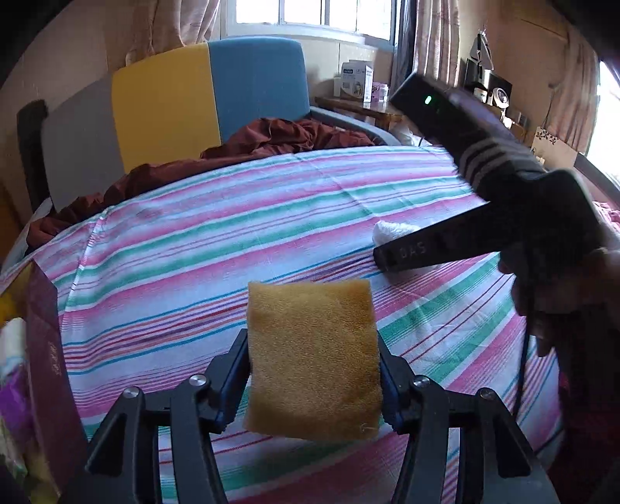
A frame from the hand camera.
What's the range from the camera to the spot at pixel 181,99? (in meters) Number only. 0.572
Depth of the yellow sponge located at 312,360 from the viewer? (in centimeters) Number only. 9.4
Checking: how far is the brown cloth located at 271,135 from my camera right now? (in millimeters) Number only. 509
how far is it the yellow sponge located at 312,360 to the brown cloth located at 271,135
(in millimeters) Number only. 563
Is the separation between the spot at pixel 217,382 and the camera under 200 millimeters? Yes
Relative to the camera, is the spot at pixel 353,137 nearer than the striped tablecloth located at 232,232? No
